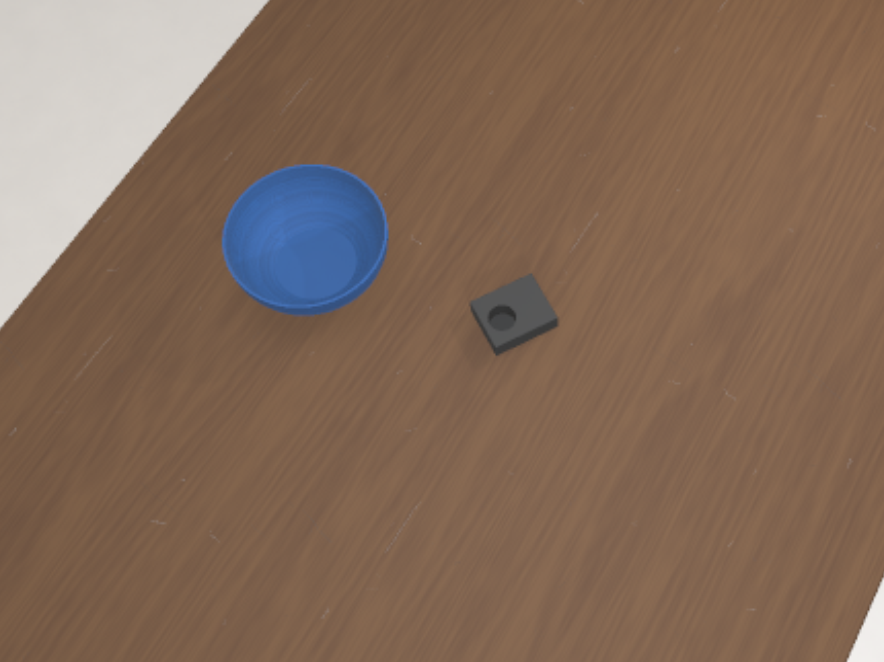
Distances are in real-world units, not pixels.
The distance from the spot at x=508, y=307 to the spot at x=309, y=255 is 20 cm.
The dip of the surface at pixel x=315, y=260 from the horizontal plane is 0 degrees.
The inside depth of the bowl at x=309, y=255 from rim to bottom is 6 cm.
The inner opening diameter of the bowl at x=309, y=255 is 14 cm.
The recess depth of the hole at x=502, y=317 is 2 cm.
